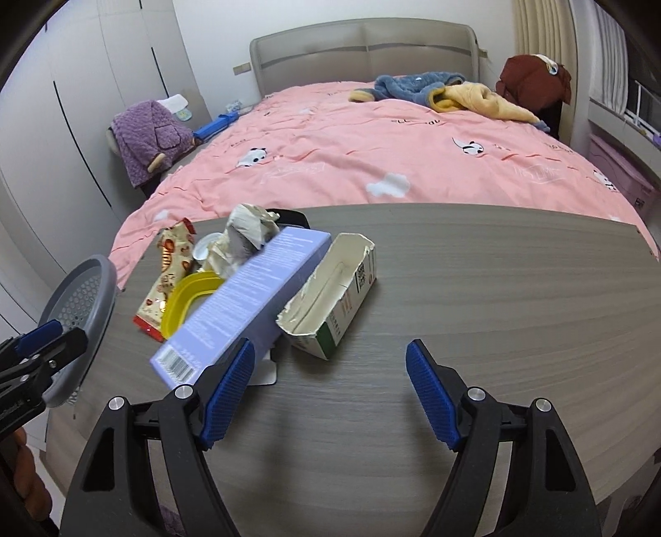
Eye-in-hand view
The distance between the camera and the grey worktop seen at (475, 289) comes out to 17.4 centimetres.
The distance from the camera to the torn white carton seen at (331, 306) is 14.6 centimetres.
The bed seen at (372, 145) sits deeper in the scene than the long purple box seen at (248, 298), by 36.2 centimetres.
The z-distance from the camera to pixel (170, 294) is 20.9 centimetres.
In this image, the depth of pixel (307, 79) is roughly 157.7 centimetres.
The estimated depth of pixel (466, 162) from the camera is 42.0 centimetres.
